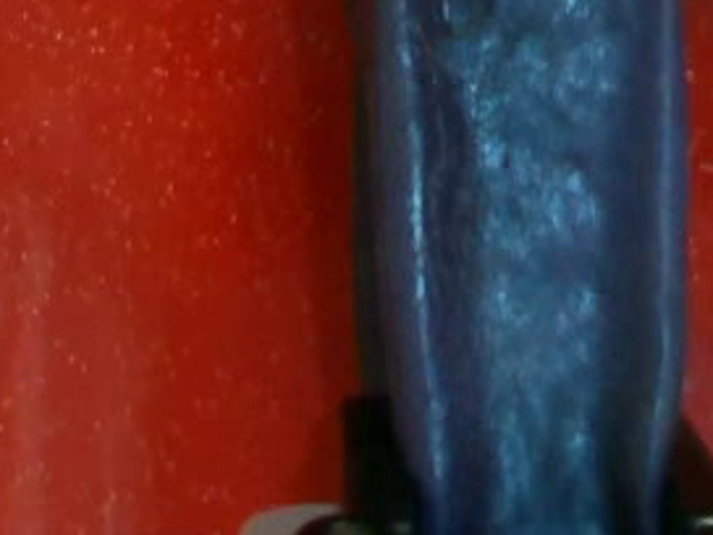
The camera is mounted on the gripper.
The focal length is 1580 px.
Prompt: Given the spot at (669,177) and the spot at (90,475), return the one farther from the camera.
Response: the spot at (90,475)

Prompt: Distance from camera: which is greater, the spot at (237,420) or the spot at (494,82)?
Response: the spot at (237,420)

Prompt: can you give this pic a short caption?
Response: a blurry close-up of a shiny blue object in front of a speckled red surface.

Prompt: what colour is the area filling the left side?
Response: red, with tiny pale specks

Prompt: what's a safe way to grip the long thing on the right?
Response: gently, across its narrow width

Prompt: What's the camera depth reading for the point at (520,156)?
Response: 6.3 inches

